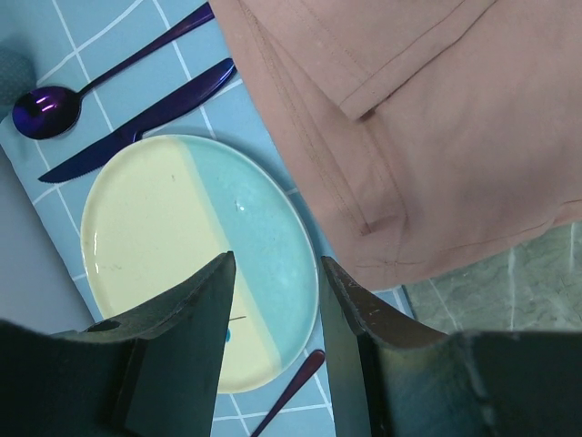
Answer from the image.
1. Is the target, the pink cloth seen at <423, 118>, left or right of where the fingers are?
Going by the photo, right.
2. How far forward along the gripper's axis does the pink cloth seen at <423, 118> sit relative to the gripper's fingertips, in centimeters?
About 9.9 cm along the axis.
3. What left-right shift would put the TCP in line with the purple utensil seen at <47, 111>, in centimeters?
It's 18.3 cm to the left.
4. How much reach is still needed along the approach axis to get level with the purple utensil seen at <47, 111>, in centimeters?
Approximately 15.4 cm.
